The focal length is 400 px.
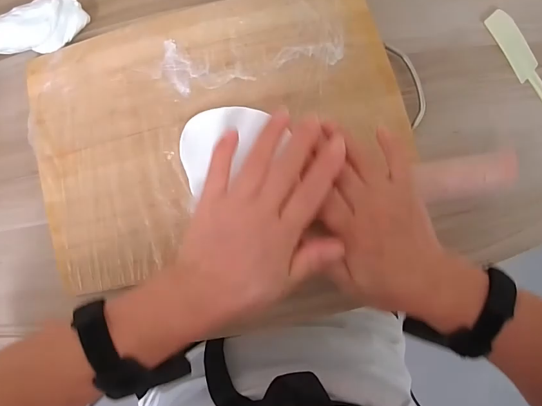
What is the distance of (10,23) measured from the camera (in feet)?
0.883

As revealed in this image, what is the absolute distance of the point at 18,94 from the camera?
11.70 inches

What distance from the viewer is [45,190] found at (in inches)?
11.62

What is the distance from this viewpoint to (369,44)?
12.73 inches

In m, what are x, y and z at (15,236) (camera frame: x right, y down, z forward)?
(-0.225, 0.034, 0.299)

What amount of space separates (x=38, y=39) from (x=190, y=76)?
142 mm

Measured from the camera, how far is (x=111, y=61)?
0.301 metres

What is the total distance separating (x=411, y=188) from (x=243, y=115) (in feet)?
0.458

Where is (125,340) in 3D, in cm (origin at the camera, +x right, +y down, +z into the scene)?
(-8.9, 8.9, 22.9)

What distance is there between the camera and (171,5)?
0.313m

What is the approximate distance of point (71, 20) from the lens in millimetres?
287

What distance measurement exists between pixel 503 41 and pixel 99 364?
0.465 meters

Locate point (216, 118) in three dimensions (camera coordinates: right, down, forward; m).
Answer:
(-0.041, -0.066, 0.300)

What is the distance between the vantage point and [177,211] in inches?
11.91

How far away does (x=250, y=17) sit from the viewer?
311 mm
